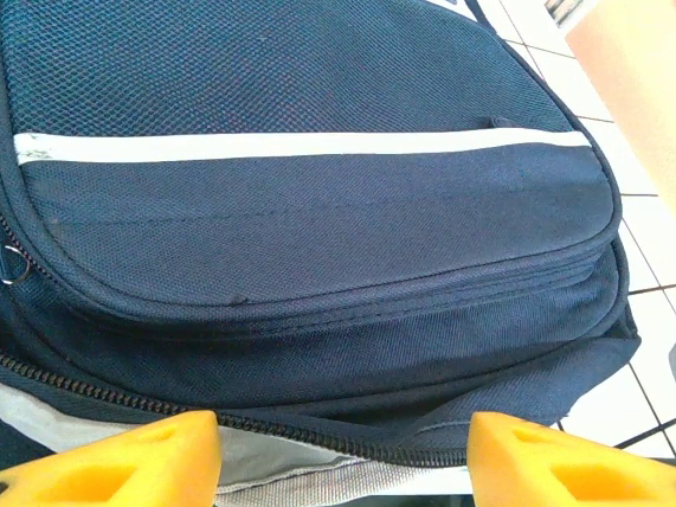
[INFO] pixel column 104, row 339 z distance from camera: 11.3 cm.
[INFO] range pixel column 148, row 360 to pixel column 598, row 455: 9.9 cm.
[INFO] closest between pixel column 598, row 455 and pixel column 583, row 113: Pixel column 598, row 455.
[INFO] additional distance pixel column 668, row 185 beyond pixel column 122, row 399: 44.6 cm.
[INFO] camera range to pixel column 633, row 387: 33.8 cm.
